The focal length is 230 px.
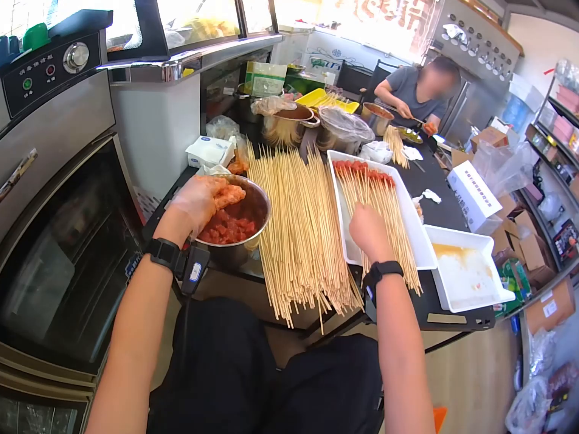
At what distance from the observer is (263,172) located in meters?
0.598

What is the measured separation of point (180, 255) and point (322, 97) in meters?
1.064

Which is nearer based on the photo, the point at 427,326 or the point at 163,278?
the point at 163,278

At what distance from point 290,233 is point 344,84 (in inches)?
84.80

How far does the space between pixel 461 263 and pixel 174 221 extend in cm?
72.9

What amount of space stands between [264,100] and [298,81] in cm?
57.5

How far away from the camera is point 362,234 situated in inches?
15.79

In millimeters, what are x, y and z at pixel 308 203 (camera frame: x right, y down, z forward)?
(46, -33, 548)

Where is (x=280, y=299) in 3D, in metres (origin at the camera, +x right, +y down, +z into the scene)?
(-0.014, 0.146, 0.395)

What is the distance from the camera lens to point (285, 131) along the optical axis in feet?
2.232

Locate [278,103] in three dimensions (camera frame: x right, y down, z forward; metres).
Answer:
(-0.030, -0.326, 0.613)

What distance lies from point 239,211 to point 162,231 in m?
0.201

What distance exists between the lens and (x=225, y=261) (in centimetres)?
43.8

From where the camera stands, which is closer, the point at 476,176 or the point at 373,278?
the point at 373,278

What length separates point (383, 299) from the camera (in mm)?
324

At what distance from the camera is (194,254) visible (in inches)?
12.17

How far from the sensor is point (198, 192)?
0.317 m

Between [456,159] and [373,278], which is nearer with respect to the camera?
[373,278]

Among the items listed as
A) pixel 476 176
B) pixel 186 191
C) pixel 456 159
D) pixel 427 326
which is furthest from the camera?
pixel 456 159

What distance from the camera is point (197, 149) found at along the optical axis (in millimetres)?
557

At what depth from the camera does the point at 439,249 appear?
1.866 feet

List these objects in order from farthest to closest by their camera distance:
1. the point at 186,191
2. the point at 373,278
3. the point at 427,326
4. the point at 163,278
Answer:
the point at 427,326 > the point at 373,278 > the point at 186,191 > the point at 163,278

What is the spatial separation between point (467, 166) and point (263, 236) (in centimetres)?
116.9
